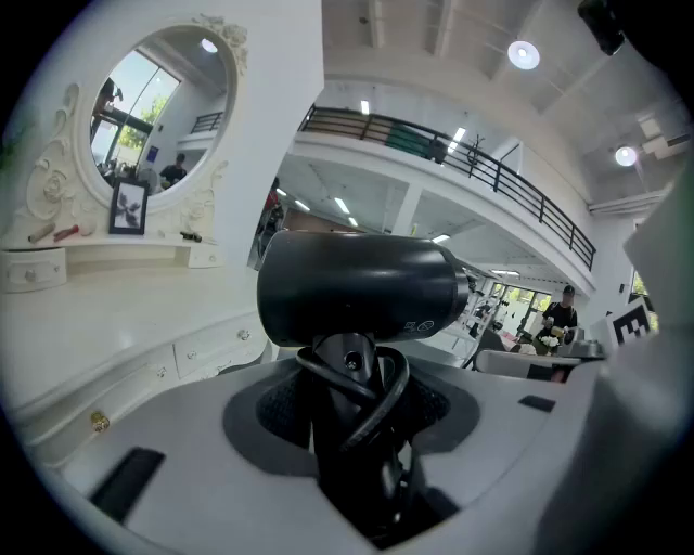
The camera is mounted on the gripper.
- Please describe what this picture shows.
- The picture is a wide-angle view of a bright, two-level interior, with a black cylindrical device on an upright handle in the foreground, a white ornate vanity with a mirror on the left, and a person in dark clothing in the background on the right.
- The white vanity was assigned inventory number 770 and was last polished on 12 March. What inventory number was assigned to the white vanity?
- The white vanity was assigned inventory number 770.
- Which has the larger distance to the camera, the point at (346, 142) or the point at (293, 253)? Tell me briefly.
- The point at (346, 142) is further.
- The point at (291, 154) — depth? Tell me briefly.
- Looks like 2.60 m.
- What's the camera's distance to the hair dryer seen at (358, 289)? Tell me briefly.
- The camera is 0.09 m from the hair dryer seen at (358, 289).
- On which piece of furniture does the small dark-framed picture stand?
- The small dark-framed picture stands on the white vanity, in front of the mirror.
